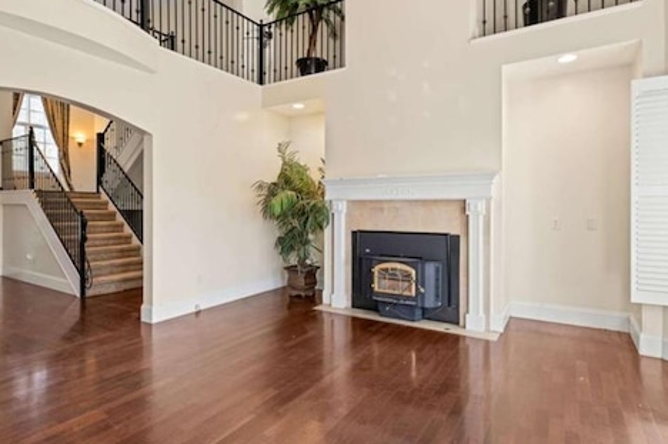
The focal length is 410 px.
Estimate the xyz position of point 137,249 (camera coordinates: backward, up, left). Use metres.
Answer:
(-7.39, -0.49, 3.60)

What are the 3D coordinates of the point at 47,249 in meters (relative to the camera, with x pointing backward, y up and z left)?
(-6.92, -0.46, 4.96)

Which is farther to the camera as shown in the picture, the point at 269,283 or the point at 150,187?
the point at 269,283

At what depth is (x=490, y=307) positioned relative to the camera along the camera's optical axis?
4547 millimetres

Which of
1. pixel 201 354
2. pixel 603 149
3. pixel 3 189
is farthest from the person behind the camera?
pixel 3 189

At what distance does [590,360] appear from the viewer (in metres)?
3.81

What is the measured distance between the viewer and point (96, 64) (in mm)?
4033

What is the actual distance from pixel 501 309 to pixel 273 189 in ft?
11.4

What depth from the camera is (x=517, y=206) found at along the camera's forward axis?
519cm

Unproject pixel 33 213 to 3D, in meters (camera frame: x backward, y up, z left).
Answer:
(-7.25, 0.16, 5.47)

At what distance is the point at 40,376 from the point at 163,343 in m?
1.05

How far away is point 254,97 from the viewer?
6255 millimetres

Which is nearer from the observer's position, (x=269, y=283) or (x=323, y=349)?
(x=323, y=349)

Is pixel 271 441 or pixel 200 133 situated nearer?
pixel 271 441

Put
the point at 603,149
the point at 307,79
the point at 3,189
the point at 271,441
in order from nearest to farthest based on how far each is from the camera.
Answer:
the point at 271,441 → the point at 603,149 → the point at 307,79 → the point at 3,189

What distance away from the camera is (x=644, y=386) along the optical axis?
330 cm

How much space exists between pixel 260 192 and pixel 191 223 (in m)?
1.38

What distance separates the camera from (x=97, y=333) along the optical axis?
14.6 feet

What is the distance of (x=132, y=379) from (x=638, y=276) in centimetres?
450

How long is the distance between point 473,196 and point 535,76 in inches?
66.6

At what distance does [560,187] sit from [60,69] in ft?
17.9

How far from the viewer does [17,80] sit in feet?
11.1

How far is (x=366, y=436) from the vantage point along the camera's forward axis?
2534mm
